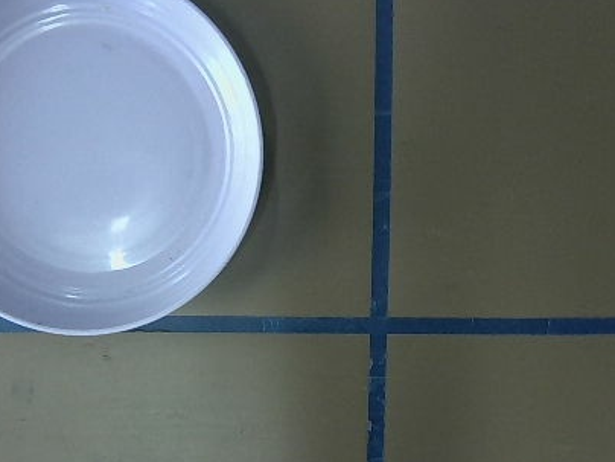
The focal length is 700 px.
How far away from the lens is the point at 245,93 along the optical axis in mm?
379

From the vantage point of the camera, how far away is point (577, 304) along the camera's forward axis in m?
0.419

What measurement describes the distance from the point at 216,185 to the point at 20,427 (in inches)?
7.39

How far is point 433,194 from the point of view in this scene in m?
0.410

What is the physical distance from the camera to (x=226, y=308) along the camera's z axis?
0.410m

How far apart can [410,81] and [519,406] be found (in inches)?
7.88

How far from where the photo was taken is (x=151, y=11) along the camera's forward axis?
381 mm

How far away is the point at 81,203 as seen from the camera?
15.69 inches

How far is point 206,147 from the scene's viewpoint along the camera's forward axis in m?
0.397

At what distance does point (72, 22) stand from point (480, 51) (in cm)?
22.9

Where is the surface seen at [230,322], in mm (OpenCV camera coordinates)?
(-45, 54, 411)

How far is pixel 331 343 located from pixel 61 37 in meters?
0.233

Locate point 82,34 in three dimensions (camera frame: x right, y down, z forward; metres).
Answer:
(-0.126, -0.110, 0.388)

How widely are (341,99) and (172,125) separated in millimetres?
97

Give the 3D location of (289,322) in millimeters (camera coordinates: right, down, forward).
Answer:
(-10, 54, 412)

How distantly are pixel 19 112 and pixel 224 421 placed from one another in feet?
0.706

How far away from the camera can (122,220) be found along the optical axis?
400mm

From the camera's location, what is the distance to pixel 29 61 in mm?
388
